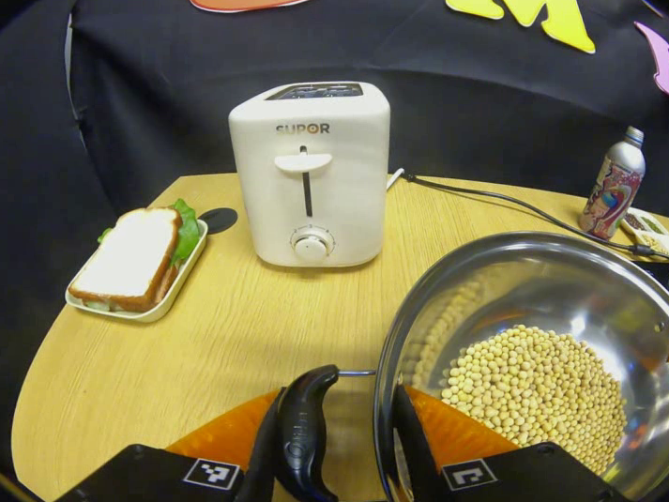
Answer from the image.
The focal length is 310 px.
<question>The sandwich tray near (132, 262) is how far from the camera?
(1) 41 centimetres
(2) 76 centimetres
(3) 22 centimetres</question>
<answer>(3)</answer>
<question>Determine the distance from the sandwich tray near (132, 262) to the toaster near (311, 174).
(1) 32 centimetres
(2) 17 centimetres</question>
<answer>(2)</answer>
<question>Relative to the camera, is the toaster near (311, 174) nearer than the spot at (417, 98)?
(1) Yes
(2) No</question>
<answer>(1)</answer>
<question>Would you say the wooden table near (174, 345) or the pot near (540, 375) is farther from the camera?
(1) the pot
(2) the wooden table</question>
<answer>(2)</answer>
